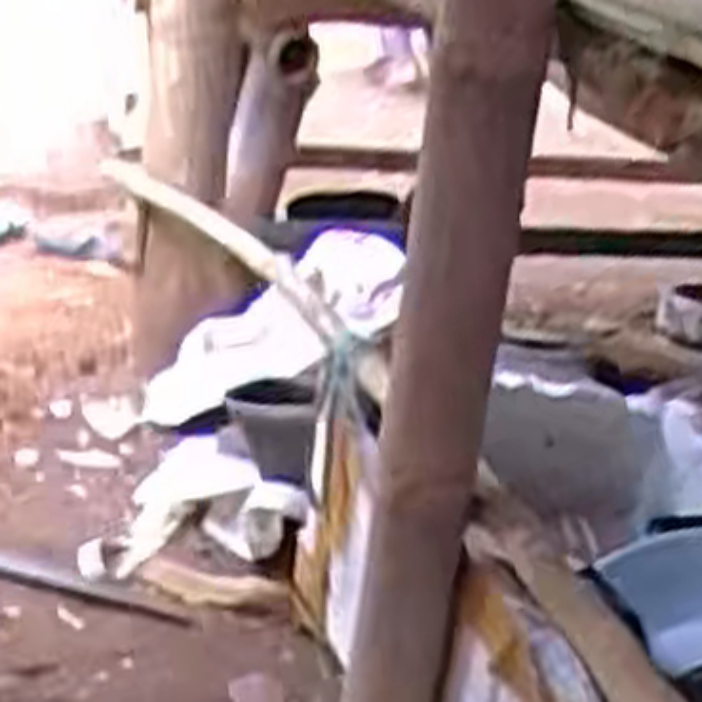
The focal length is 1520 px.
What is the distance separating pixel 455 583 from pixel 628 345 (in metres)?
1.51

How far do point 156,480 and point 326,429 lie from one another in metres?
0.37

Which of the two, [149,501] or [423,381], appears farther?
[149,501]

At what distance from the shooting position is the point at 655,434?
5.263 feet

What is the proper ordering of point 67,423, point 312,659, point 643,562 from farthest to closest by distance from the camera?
point 67,423 > point 312,659 > point 643,562

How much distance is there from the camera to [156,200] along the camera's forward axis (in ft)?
6.23

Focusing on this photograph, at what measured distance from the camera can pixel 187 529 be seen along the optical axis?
170.2cm

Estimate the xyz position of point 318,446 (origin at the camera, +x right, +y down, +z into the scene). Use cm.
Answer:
(-3.2, 9.3, 148.2)

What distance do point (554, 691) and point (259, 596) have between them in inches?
22.50

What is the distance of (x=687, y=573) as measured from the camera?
4.132 ft

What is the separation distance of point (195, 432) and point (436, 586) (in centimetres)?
65.4

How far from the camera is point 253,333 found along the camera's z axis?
1.80 metres

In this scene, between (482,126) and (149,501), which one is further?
(149,501)

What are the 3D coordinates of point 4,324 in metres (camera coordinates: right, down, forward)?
(-0.510, -0.039, 2.240)

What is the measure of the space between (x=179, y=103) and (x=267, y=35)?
138 mm

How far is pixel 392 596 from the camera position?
122.7 cm

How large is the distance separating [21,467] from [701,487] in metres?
0.79

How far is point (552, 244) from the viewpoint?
2.34 m

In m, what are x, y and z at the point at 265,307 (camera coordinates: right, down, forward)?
(-0.101, -0.051, 1.800)

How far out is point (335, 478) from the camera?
4.764ft

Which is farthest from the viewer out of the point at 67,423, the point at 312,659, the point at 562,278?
the point at 562,278

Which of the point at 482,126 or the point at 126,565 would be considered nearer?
the point at 482,126

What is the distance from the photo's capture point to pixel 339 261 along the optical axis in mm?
1930
